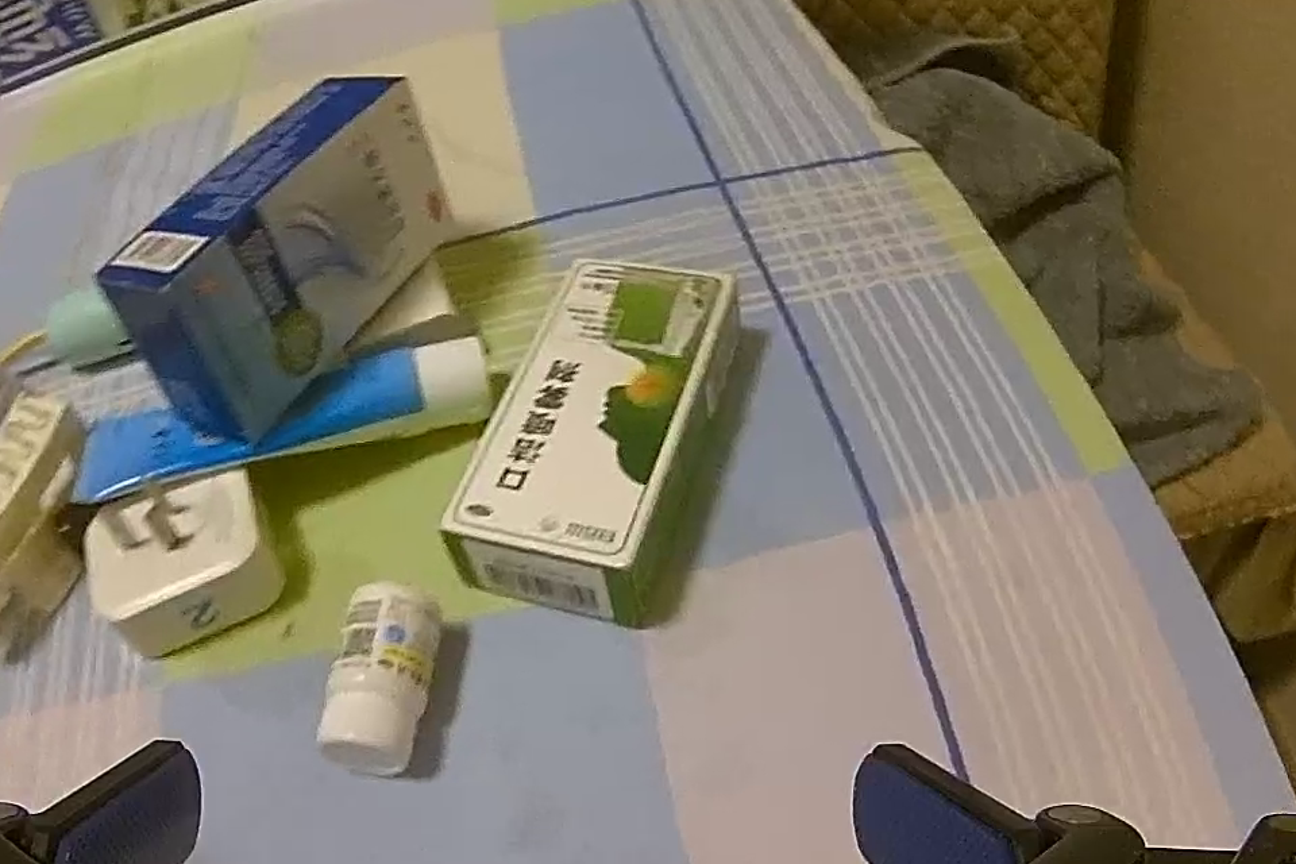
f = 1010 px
Operator: Length of the small bottle at (390, 627)? Answer in centimetres. A rough figure will do. Use a full sentence.
Robot: At full length, the small bottle at (390, 627) measures close to 5 cm.
Operator: Give your best guess for how wide the small bottle at (390, 627) is. Answer in centimetres. A rough figure will do. Use a full sentence.
Robot: The physical width of the small bottle at (390, 627) comes out to 3 cm.
Operator: What's the distance from my viewpoint to the blue carton at (247, 285)? Answer in centimetres. A rough figure will do. Use a full sentence.
Robot: The blue carton at (247, 285) lies at roughly 29 cm from the camera.
Operator: Quick one: depth of the small bottle at (390, 627)? Answer in centimetres. A rough figure will do. Use a full sentence.
Robot: Judging by eye, the small bottle at (390, 627) is 27 cm from the camera.
Operator: Give me the range from the camera to the tube at (420, 389). Answer in centimetres. A rough figure will do. Use a full sentence.
Robot: The z-distance from the camera to the tube at (420, 389) is 32 cm.
